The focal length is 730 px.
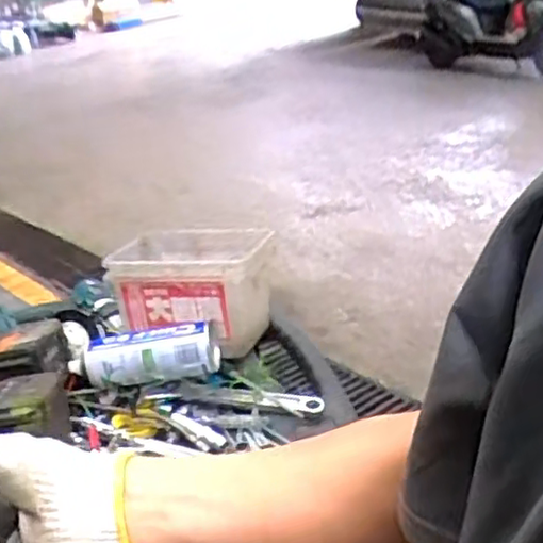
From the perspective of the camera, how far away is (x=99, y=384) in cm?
90.4

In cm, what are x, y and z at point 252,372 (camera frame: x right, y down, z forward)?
(-2.4, 12.9, 92.9)

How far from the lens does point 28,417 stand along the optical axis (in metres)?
0.717

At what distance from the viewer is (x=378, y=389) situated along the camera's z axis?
265.7 cm

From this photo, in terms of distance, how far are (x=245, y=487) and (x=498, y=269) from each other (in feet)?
0.733

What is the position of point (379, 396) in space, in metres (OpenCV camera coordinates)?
(0.388, 0.450, 2.627)

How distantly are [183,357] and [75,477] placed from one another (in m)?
0.419

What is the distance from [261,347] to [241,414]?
0.477 ft

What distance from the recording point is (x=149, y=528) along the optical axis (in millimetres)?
435

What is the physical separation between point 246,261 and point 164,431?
0.758ft

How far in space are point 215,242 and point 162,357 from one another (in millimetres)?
216

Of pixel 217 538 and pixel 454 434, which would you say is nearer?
pixel 454 434

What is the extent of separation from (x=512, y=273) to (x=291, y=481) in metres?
0.206

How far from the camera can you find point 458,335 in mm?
318

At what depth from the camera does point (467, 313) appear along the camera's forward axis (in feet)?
1.032

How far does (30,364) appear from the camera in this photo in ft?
2.718

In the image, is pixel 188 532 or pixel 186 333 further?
pixel 186 333

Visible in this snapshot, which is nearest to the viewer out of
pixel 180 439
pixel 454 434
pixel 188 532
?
pixel 454 434

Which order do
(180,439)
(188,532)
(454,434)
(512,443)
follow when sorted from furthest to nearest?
(180,439), (188,532), (454,434), (512,443)

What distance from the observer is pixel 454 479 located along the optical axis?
13.35 inches

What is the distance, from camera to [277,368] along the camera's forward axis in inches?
37.26

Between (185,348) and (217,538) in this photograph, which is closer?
(217,538)

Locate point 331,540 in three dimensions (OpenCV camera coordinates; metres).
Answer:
(0.037, 0.162, 0.431)
